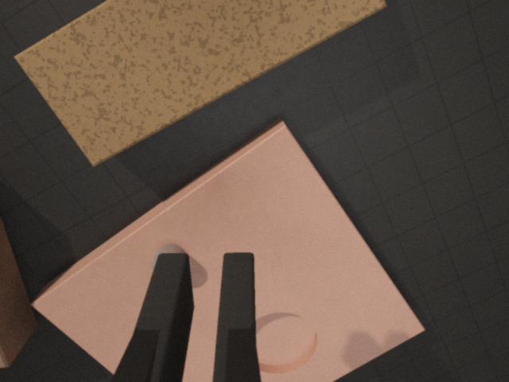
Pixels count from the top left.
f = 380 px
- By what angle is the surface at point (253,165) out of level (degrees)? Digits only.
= 0
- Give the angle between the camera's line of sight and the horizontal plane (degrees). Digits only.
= 68
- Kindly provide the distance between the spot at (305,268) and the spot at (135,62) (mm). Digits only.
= 98
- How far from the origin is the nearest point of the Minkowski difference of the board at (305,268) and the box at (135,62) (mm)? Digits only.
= 19
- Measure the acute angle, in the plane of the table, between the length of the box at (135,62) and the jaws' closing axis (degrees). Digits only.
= 27
